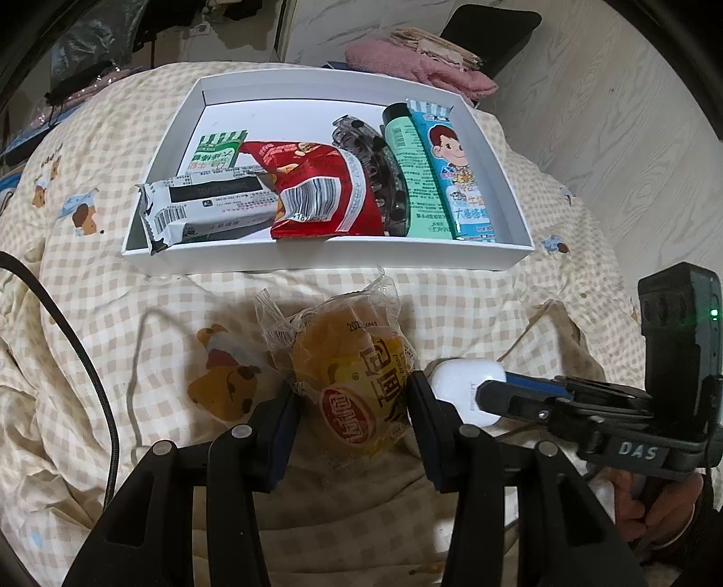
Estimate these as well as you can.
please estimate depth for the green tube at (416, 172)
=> About 18.4 cm
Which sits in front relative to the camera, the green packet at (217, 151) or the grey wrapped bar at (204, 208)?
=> The grey wrapped bar
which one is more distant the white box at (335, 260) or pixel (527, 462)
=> The white box at (335, 260)
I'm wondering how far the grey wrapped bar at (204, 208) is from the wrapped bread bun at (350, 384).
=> About 11.7 cm
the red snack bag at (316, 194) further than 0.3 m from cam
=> No
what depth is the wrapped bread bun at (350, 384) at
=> About 9.5 cm
